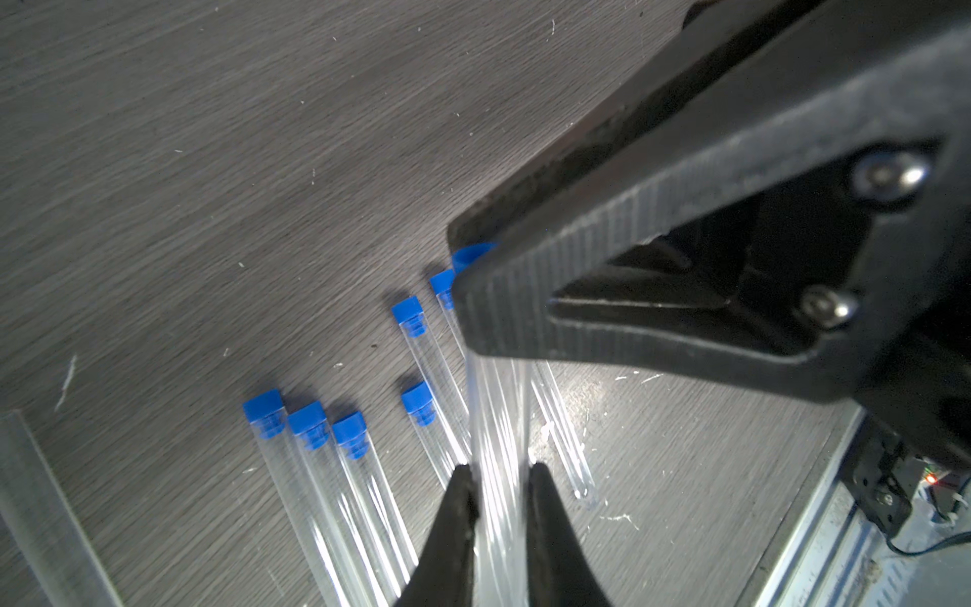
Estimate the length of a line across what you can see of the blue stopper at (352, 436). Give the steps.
Real span ≈ 2.3 cm
Endpoints: (344, 417), (362, 456)
Apparent span = √((362 − 344)² + (456 − 417)²) = 43 px
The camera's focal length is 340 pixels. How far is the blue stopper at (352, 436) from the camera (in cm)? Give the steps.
Depth = focal length × real span ÷ apparent span = 340 × 2.3 ÷ 43 = 18.2 cm
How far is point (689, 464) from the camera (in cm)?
25.2
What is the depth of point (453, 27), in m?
0.23
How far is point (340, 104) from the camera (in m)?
0.20
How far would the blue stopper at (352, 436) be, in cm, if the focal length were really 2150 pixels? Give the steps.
Depth = focal length × real span ÷ apparent span = 2150 × 2.3 ÷ 43 = 115.0 cm
